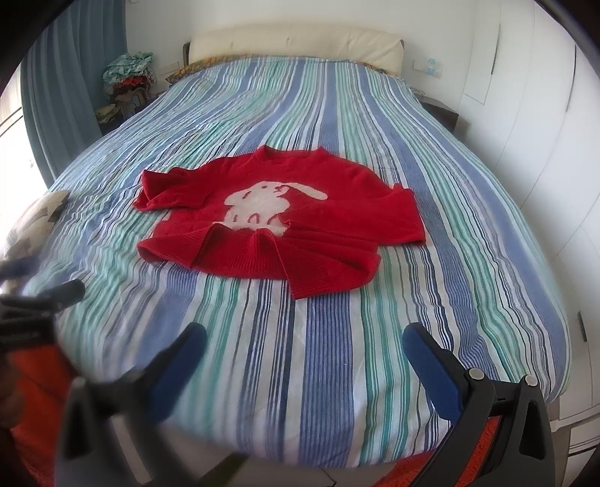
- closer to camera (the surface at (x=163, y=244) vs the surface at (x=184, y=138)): the surface at (x=163, y=244)
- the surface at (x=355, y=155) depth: 513 mm
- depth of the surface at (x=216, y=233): 302 mm
